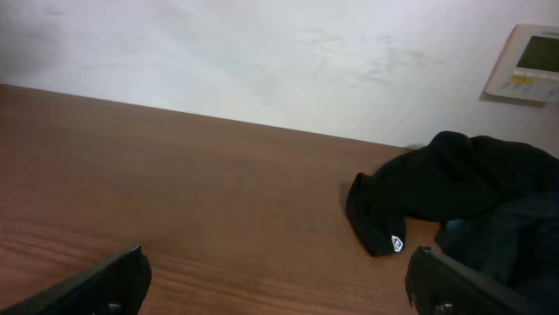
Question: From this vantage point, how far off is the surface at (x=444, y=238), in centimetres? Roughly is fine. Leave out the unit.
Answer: 36

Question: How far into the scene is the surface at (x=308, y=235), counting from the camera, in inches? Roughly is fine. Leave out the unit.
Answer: 14

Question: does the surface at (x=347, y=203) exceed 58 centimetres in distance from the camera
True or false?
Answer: False

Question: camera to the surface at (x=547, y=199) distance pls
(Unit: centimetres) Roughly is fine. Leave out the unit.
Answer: 34

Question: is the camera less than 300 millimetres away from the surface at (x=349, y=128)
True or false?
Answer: False

